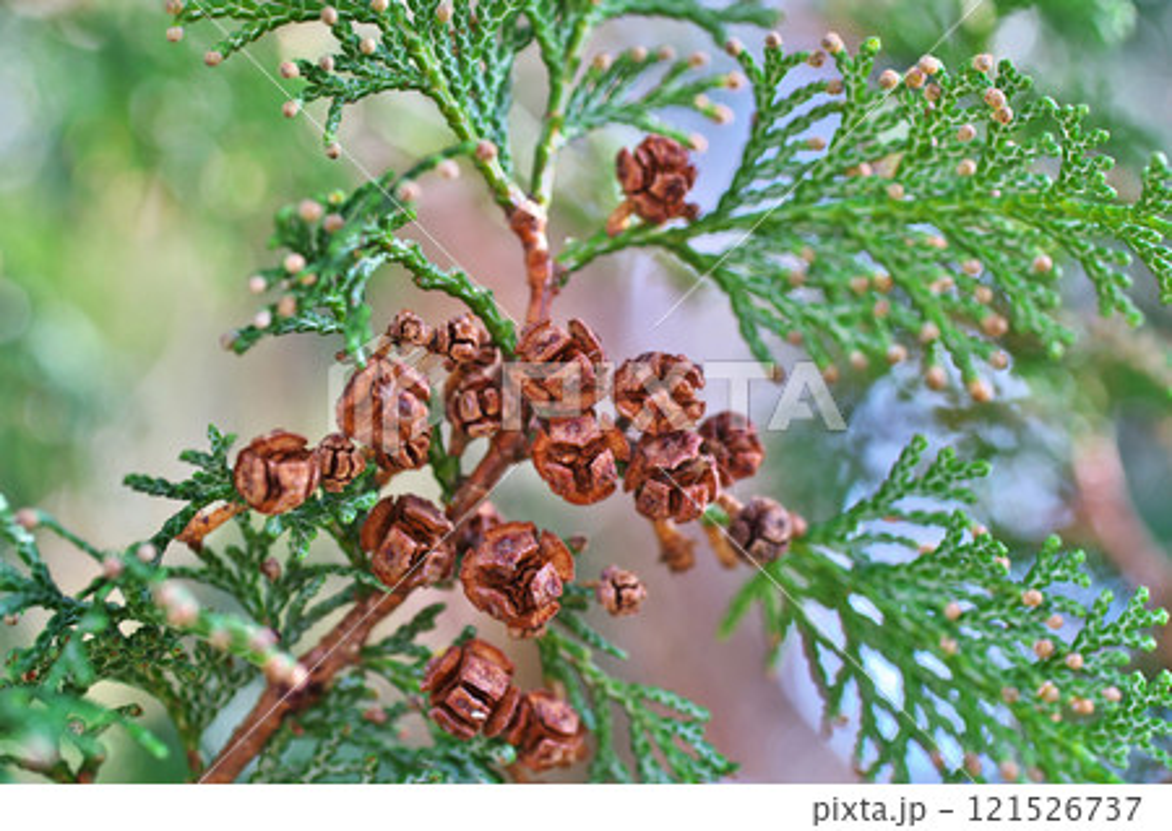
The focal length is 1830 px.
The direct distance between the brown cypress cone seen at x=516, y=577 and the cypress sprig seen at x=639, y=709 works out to 26 mm.
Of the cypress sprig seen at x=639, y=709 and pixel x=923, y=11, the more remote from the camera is pixel x=923, y=11.
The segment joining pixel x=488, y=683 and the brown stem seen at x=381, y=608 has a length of 13 mm.
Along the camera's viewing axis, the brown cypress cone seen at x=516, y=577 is 162 mm out.
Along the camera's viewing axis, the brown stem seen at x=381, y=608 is 170 mm out.
